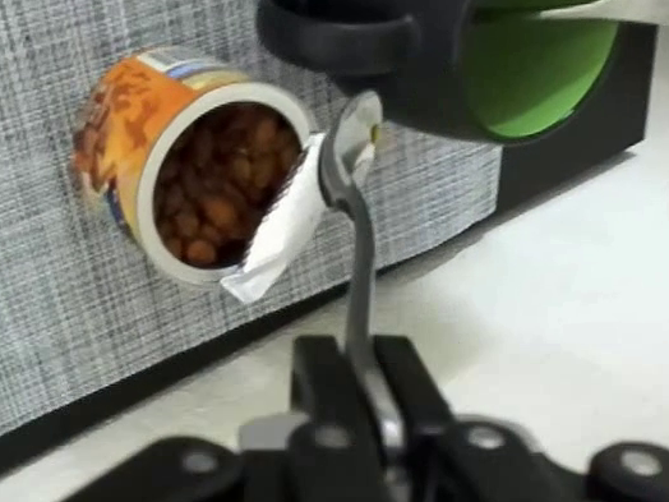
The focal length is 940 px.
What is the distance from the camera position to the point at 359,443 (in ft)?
0.421

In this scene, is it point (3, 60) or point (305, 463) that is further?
point (3, 60)

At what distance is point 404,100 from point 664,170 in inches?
12.18

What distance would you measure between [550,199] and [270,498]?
1.624ft

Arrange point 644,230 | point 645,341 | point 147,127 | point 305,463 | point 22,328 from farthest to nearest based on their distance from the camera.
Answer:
1. point 644,230
2. point 645,341
3. point 22,328
4. point 147,127
5. point 305,463

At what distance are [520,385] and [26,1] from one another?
0.933 feet

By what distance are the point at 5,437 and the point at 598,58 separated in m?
0.299

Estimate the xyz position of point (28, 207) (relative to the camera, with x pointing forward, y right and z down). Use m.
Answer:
(0.373, -0.125, -0.018)

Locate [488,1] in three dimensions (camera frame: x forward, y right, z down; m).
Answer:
(0.362, 0.054, -0.091)

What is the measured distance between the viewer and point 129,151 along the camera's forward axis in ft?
1.106

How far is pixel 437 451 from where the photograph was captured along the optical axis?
0.437 feet

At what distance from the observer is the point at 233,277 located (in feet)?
1.212

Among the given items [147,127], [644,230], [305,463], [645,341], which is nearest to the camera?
[305,463]

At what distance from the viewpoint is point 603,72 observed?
0.391 metres

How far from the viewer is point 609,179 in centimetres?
61.2

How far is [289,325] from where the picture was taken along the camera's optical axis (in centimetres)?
50.3

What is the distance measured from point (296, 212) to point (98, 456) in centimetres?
16.5

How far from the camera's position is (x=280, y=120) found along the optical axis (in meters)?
0.370

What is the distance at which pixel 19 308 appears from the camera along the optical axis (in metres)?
0.390

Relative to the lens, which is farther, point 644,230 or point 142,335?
point 644,230

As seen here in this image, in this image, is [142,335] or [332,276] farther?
[332,276]

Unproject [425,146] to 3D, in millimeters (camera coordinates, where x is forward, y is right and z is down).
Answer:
(500, 45, -54)
